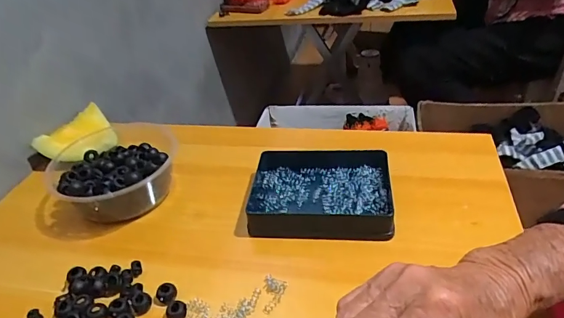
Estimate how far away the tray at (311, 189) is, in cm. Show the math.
Edges: (247, 199), (393, 199)
Real size ≈ 15.8 cm
Size in the image = 393 − 247 = 146 px
Focal length ≈ 400 px
Depth = focal length × real size / size in the image = 400 × 15.8 / 146 = 43.3 cm
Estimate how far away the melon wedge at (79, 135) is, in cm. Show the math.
Edges: (40, 153), (103, 113)
Real size ≈ 10.4 cm
Size in the image = √((103 − 40)² + (153 − 113)²) = 75 px
Depth = focal length × real size / size in the image = 400 × 10.4 / 75 = 55.5 cm
